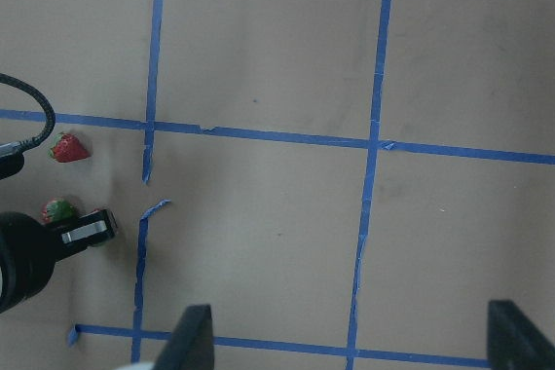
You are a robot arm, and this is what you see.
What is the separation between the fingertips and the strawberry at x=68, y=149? 16.1 in
